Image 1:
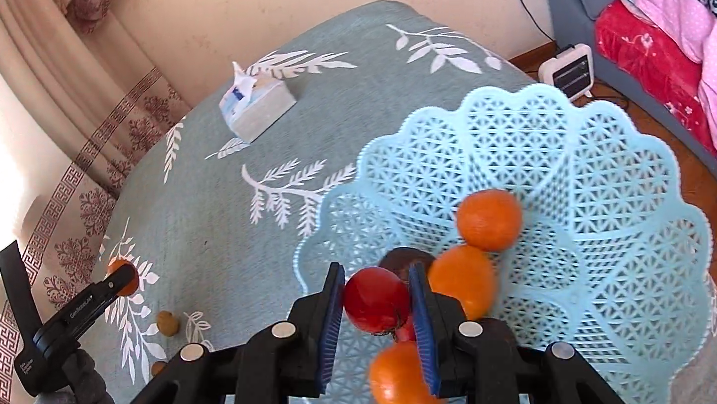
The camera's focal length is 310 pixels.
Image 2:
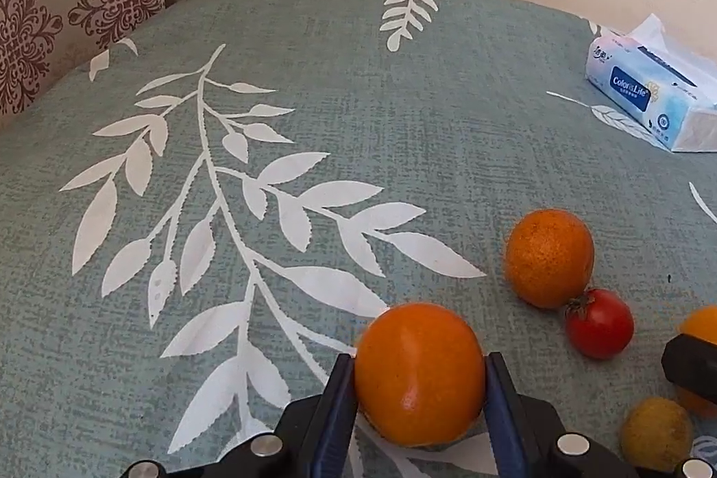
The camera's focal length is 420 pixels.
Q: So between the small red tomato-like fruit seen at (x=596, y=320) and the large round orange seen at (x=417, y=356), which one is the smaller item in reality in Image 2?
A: small red tomato-like fruit
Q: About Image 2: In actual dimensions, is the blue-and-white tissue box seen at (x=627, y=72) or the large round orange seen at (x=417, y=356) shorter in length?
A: large round orange
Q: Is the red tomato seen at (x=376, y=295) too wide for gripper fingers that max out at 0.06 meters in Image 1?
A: No.
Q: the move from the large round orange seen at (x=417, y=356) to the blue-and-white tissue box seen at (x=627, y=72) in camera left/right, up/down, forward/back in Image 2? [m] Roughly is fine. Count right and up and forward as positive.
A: [+0.17, +0.18, +0.19]
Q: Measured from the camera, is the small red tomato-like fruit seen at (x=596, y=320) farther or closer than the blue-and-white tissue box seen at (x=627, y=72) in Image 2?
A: closer
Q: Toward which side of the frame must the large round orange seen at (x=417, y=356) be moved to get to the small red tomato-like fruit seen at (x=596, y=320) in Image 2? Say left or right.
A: right
